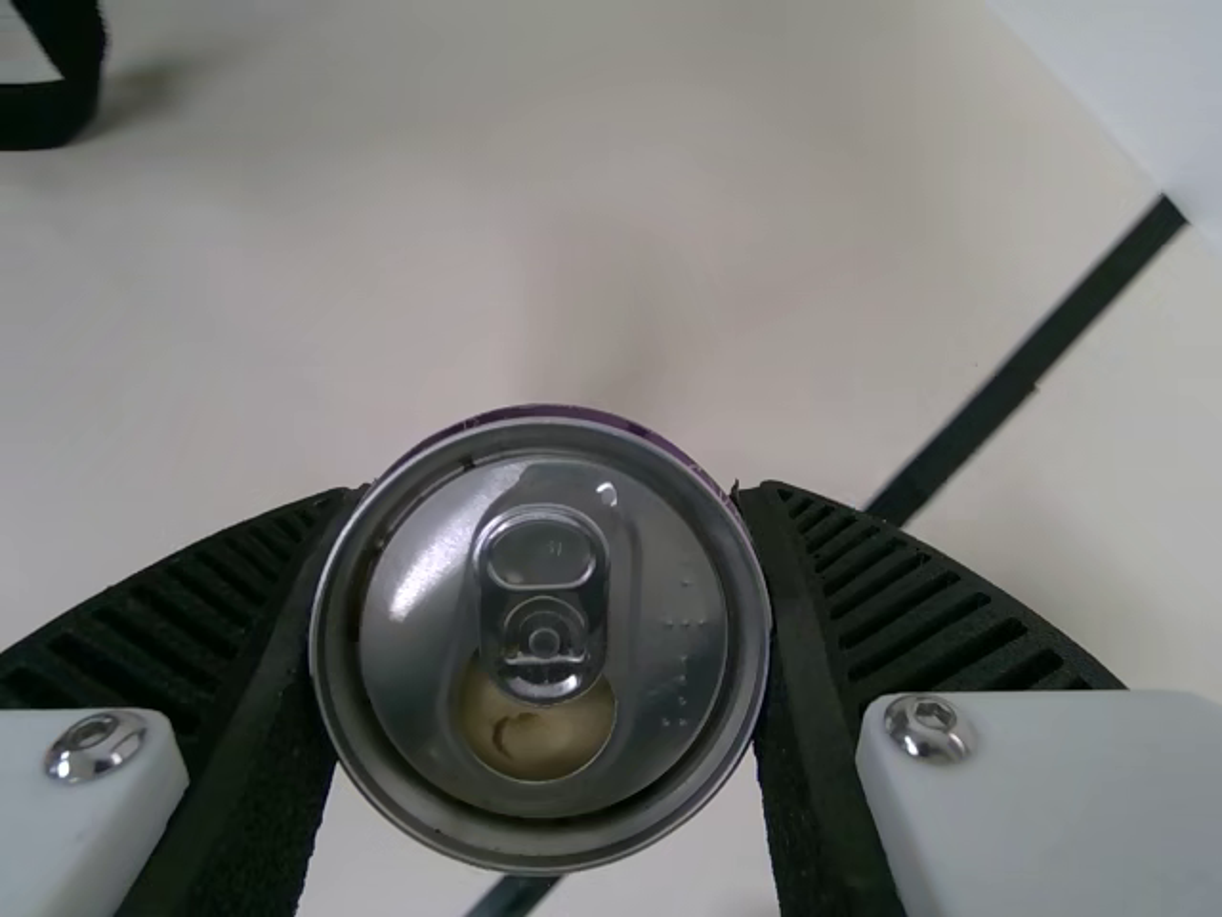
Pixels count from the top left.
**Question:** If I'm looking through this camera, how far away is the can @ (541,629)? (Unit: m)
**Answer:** 0.084

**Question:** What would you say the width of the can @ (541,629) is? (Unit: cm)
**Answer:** 5.3

